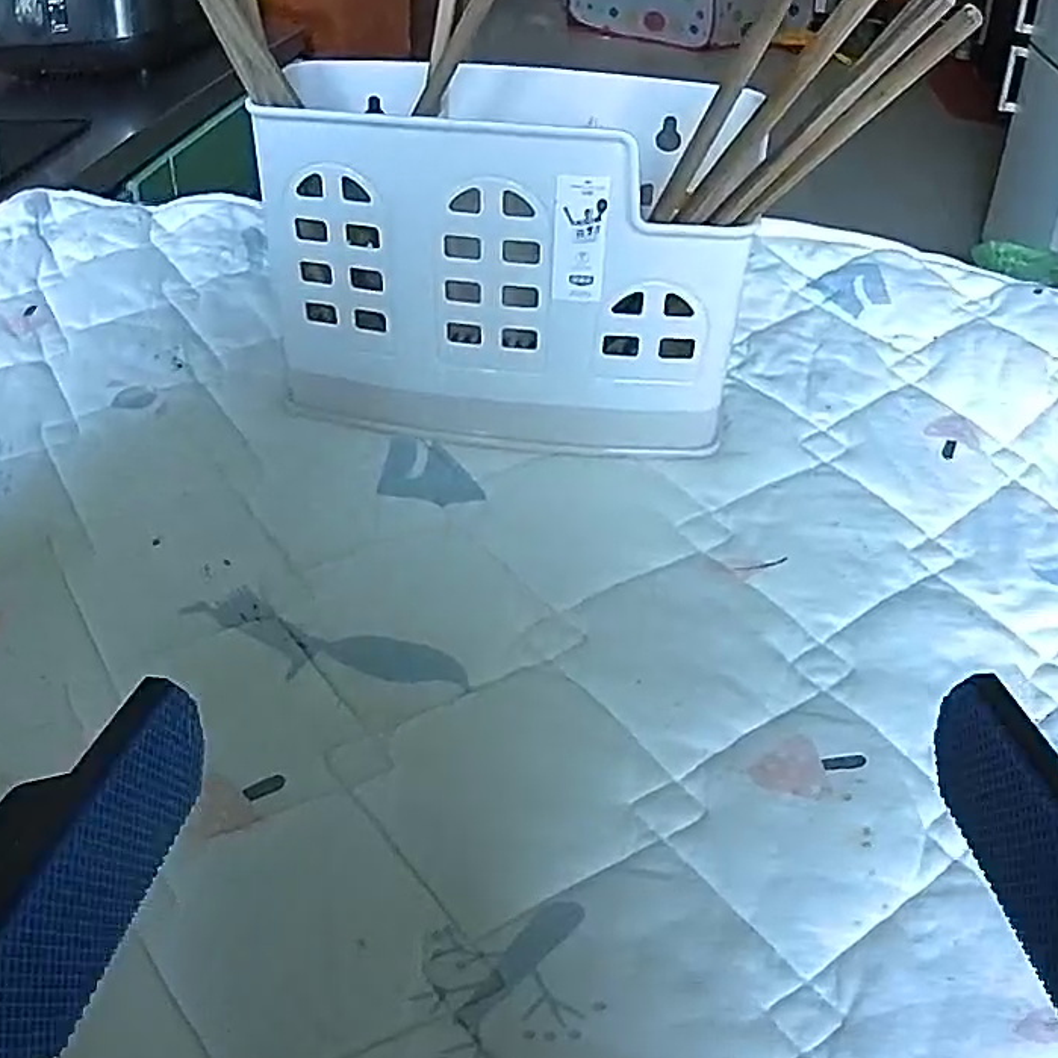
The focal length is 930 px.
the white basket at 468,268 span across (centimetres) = 19
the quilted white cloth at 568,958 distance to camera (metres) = 0.22
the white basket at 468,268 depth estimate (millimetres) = 347
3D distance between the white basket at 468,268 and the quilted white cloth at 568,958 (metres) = 0.24
